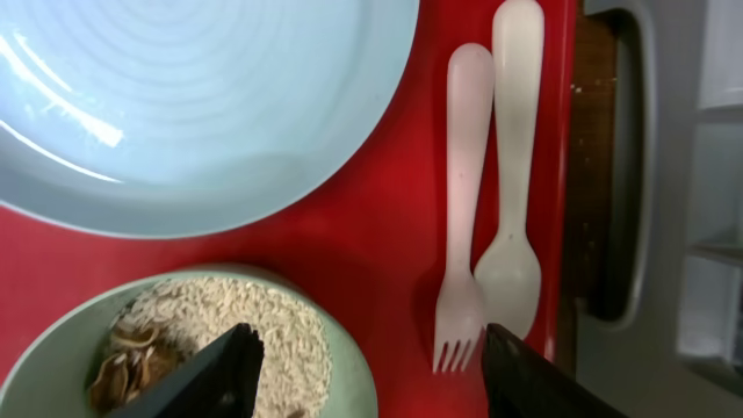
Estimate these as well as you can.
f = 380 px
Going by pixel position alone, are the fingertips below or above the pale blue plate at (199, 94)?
Below
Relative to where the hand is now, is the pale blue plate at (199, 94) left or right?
Left
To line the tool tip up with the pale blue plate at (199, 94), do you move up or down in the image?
Up
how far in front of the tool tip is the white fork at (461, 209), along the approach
Around 85 millimetres
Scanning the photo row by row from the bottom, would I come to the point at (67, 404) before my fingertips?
Yes
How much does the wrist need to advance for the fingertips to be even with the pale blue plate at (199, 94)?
Around 80 millimetres
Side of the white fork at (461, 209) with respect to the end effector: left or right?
Right
